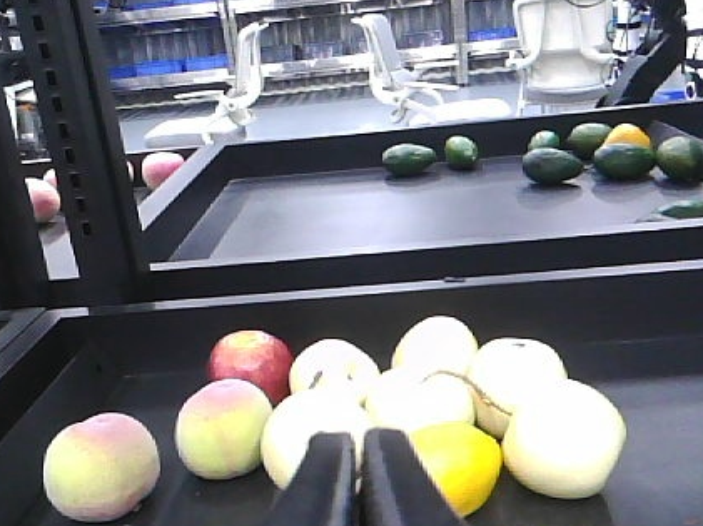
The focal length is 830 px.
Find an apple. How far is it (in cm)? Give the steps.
Pixel: (219, 423)
Edge pixels: (209, 479), (232, 378)
Apparent size = sqrt((232 - 209)**2 + (479 - 378)**2) = 104 px
Real size ~ 8.0 cm
Distance = focal length * real size / apparent size = 830 * 8.0 / 104 = 63.8 cm
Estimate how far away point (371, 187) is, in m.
1.446
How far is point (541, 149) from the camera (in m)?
1.352
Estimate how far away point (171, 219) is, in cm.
119.6
